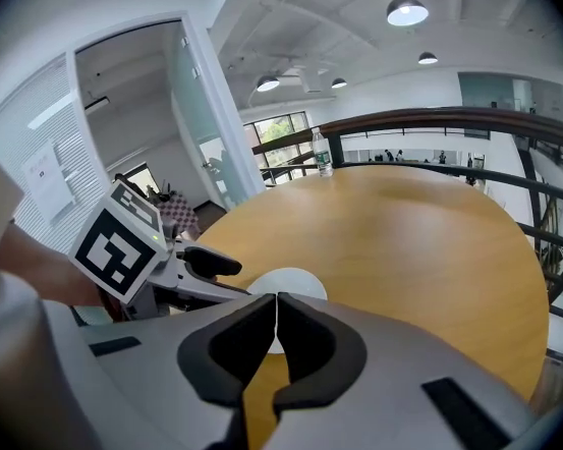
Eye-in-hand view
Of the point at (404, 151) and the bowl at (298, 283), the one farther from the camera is the point at (404, 151).
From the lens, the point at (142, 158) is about 2.6 m away.
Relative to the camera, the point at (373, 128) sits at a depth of 0.5 m.
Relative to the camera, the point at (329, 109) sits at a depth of 5.6 m.
